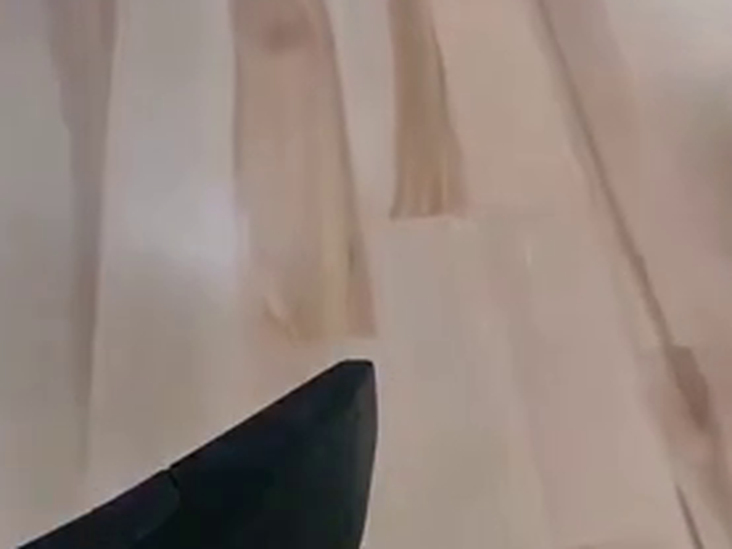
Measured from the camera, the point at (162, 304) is 297 millimeters away.
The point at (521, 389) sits 283 millimeters from the camera.
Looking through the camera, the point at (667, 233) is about 323 millimeters away.
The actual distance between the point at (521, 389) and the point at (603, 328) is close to 40 millimeters.
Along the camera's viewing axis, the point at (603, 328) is 297 millimeters out.
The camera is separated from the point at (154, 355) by 286 millimeters.
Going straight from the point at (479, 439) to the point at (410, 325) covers 46 millimeters.
